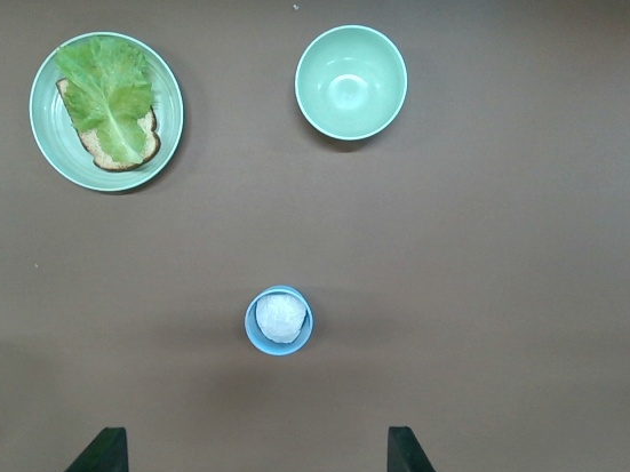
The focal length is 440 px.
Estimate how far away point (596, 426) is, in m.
0.631
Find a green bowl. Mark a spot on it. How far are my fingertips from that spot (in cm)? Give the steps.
Where the fingertips would meet: at (259, 437), depth ≈ 16.4 cm
Green bowl: at (350, 82), depth ≈ 56.9 cm
Ahead = object depth - fingertip depth = 56.9 - 16.4 = 40.5 cm
Right of the fingertips ≈ 9.2 cm
Down from the fingertips ≈ -30.4 cm
Straight-line distance = √(ahead² + right² + down²) = √(40.5² + 9.2² + (-30.4)²) = 51.5 cm
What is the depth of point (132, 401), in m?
0.635
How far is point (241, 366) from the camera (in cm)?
62.7
